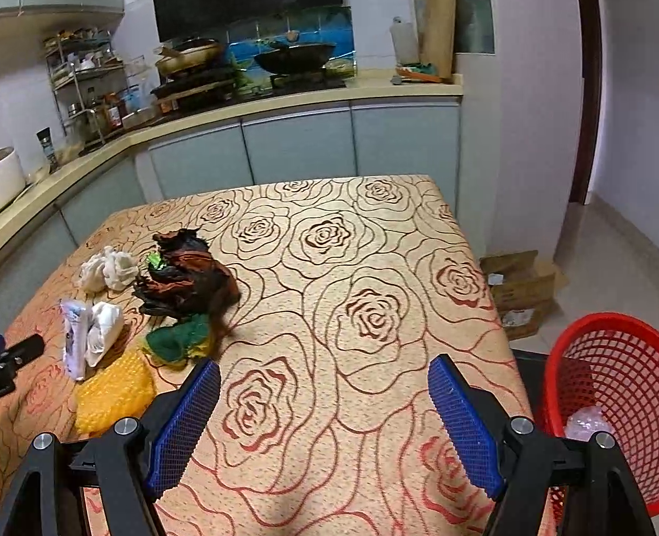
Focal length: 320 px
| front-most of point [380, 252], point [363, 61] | Point [380, 252]. |
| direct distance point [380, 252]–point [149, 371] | 26.4 cm. |
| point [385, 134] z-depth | 101.5 cm. |
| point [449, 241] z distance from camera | 35.2 cm. |
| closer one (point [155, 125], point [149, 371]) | Point [149, 371]. |
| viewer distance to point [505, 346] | 22.8 cm. |
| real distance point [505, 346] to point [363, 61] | 152.2 cm. |
